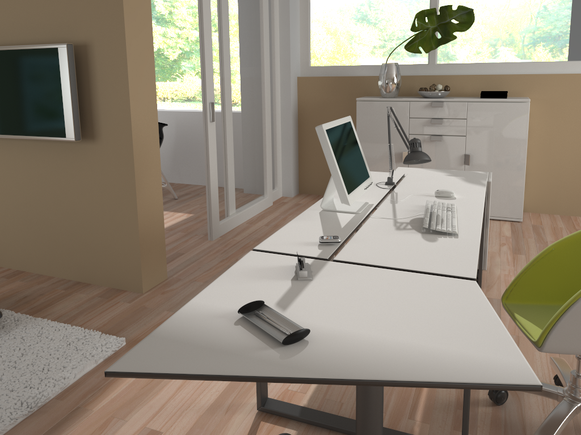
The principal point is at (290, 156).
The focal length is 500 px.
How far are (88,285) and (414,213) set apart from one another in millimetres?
2187

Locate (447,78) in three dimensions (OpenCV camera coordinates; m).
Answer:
(1.52, -0.75, 4.83)

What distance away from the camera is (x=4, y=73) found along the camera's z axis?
3.11 metres

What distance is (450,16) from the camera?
4.55m

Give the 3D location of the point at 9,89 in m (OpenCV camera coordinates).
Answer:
(-1.75, -0.42, 3.11)

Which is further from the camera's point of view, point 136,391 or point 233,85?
point 233,85

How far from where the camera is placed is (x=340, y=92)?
5.27 meters

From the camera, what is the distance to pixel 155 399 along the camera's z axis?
83.1 inches

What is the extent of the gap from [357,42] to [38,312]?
12.5ft

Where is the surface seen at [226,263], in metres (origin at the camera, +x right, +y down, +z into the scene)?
(-0.47, 0.78, 3.61)

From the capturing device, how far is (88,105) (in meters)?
3.05

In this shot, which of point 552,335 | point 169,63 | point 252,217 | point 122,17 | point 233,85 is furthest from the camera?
point 169,63

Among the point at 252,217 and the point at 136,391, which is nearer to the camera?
the point at 136,391

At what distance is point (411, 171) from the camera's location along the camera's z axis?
3382 millimetres

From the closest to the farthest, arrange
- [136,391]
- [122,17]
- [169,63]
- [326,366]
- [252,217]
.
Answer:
[326,366] < [136,391] < [122,17] < [252,217] < [169,63]

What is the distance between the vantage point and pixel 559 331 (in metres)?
1.63

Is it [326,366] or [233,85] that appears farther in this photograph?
[233,85]

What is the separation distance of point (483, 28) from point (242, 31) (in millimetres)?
2286

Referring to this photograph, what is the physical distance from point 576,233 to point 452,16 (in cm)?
308

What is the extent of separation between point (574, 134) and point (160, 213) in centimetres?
367

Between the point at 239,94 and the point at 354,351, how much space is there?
11.3 feet

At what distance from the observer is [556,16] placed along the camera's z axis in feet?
14.8

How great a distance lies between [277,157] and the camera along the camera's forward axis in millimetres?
5342
